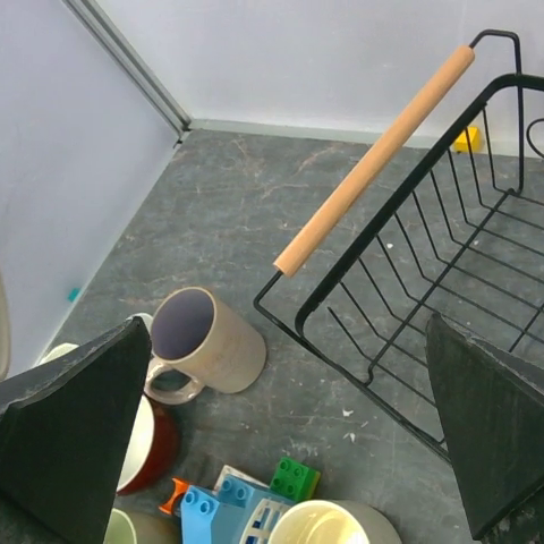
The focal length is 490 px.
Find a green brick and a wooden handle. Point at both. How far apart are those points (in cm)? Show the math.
Green brick: pixel (295, 478), depth ~ 45.7 cm
Wooden handle: pixel (382, 152), depth ~ 39.4 cm
Gap across the image ~ 29.8 cm
Depth gap = 45.7 - 39.4 = 6.3 cm
Total distance = sqrt(gap across the image**2 + depth gap**2) = sqrt(29.8**2 + 6.3**2) = 30.5 cm
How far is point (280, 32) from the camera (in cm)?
62.9
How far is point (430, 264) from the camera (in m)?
0.551
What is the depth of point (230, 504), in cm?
37.2
